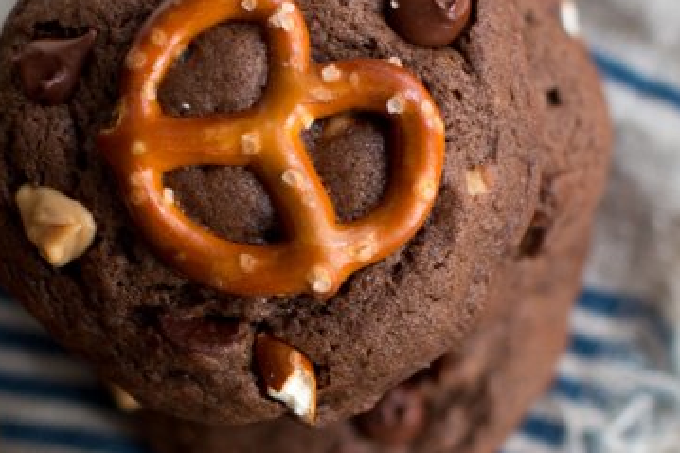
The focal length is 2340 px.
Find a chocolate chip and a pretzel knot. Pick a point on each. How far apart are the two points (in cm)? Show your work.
Chocolate chip: pixel (429, 6), depth ≈ 30.2 cm
Pretzel knot: pixel (269, 146), depth ≈ 29.6 cm
Offset across the image ≈ 2.8 cm
Depth offset = 30.2 − 29.6 = 0.6 cm
Distance = √(offset across the image² + depth offset²) = √(2.8² + 0.6²) = 2.9 cm
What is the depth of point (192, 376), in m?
0.31
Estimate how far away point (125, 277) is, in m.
0.31
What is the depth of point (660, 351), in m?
0.38
